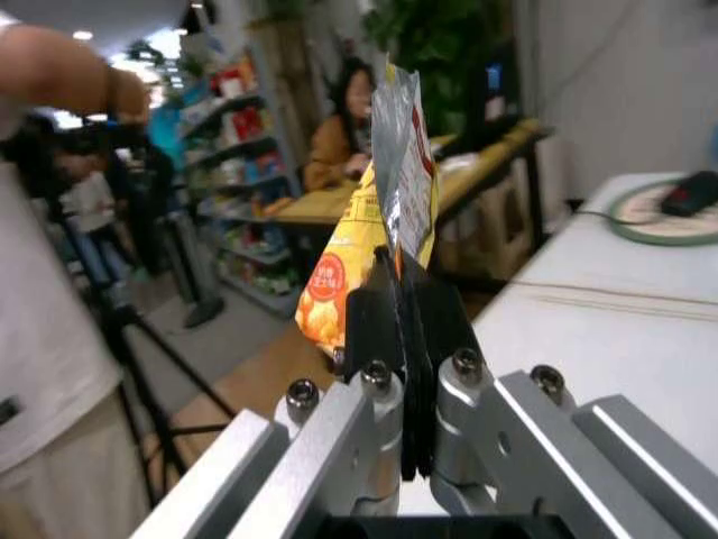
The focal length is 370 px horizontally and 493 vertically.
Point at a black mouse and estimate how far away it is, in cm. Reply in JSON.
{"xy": [693, 193], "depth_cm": 58.7}
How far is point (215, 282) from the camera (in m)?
4.024
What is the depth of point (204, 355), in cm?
283.2
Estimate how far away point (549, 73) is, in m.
2.341
